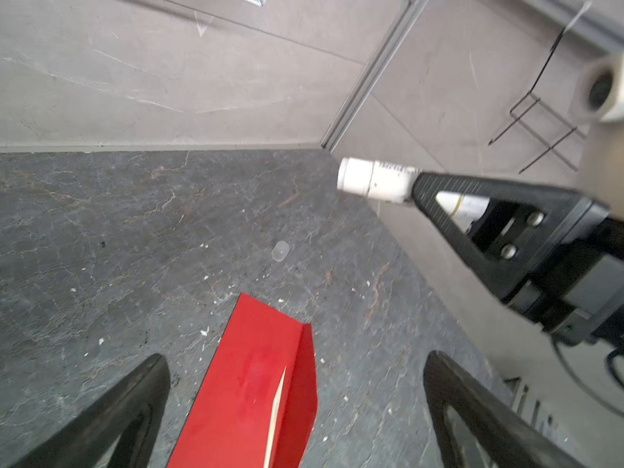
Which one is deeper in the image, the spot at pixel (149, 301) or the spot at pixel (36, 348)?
The spot at pixel (149, 301).
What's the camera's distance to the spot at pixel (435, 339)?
55.8 centimetres.
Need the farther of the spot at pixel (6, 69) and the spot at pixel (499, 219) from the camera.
The spot at pixel (6, 69).
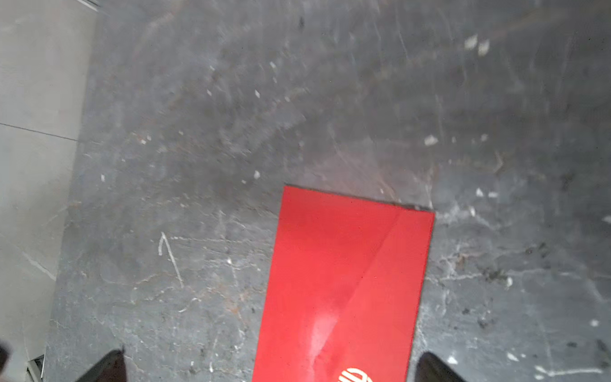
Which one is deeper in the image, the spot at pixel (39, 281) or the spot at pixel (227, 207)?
The spot at pixel (39, 281).
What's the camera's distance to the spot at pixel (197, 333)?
28.4 centimetres.
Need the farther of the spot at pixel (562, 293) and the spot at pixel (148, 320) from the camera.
The spot at pixel (148, 320).
